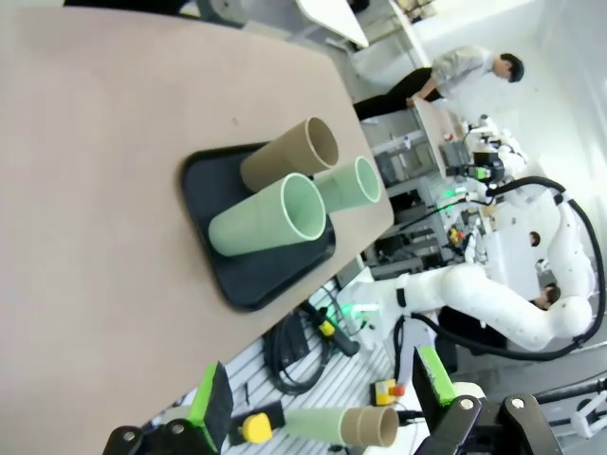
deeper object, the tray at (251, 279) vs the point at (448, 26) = the point at (448, 26)
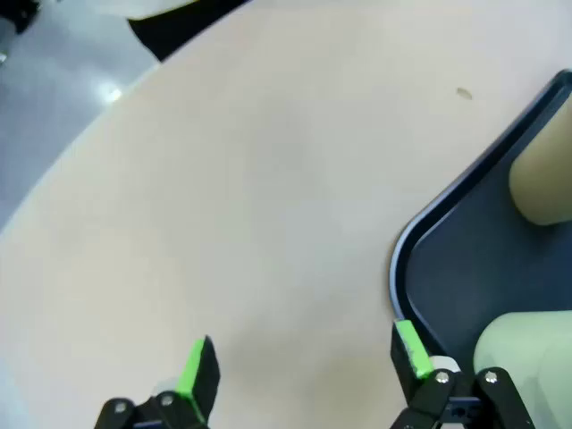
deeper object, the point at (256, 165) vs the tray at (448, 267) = the point at (256, 165)
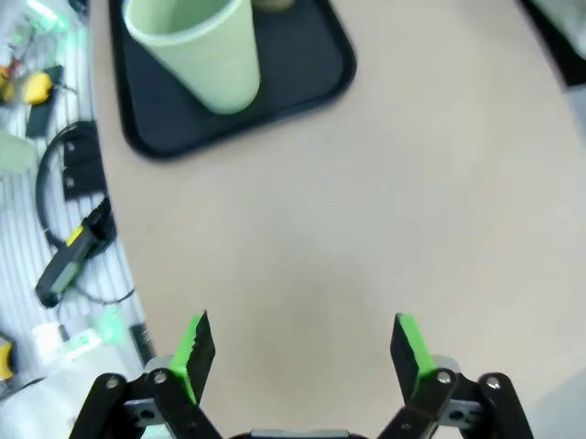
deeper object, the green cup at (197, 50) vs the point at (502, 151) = the point at (502, 151)
